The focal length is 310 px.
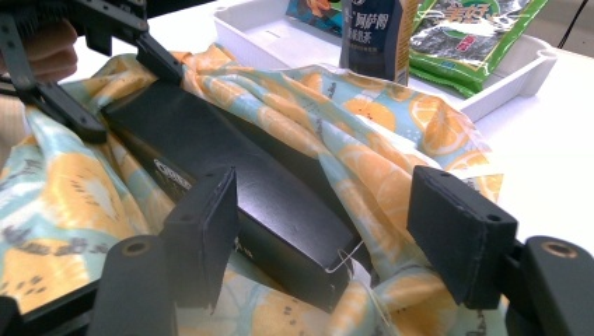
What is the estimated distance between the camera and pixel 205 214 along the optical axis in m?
0.071

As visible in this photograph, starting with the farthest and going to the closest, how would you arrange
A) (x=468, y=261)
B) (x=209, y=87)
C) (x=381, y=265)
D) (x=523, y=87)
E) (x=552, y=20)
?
(x=552, y=20) → (x=523, y=87) → (x=209, y=87) → (x=381, y=265) → (x=468, y=261)

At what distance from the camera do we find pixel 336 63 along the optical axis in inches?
13.17

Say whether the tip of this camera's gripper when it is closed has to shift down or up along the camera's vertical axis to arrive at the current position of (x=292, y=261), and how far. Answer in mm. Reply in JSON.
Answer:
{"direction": "down", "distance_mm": 32}

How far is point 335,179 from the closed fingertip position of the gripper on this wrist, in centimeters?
2.3

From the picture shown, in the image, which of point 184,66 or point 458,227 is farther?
point 184,66

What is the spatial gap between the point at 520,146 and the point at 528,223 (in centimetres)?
7.5

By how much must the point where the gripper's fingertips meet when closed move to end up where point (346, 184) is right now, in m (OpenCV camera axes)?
(0.012, 0.000, 0.013)

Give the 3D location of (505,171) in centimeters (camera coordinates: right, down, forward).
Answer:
(14.8, 0.3, 21.6)

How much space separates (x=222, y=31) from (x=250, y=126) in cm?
23.4

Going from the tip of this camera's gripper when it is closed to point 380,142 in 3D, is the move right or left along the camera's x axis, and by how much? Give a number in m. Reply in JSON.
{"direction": "right", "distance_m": 0.027}

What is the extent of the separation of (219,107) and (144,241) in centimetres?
13.9

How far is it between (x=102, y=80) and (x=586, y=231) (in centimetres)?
32.0

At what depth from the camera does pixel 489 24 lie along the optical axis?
280 mm

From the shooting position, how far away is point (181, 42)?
1.269ft

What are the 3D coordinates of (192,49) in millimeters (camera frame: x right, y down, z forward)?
(-128, -145, 373)

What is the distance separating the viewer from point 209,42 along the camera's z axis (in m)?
0.383

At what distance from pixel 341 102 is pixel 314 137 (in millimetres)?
56

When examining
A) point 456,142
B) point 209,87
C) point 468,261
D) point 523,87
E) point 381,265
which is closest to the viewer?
point 468,261

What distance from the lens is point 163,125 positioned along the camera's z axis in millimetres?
181

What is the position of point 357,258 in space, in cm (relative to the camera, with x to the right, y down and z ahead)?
(2.3, 3.4, 11.5)

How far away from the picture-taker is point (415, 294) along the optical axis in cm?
8.6

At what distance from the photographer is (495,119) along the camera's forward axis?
0.256 meters

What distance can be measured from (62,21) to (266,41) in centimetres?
22.5

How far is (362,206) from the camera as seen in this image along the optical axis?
0.367 ft

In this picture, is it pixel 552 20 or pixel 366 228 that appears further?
pixel 552 20

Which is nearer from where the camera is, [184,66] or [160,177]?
[160,177]
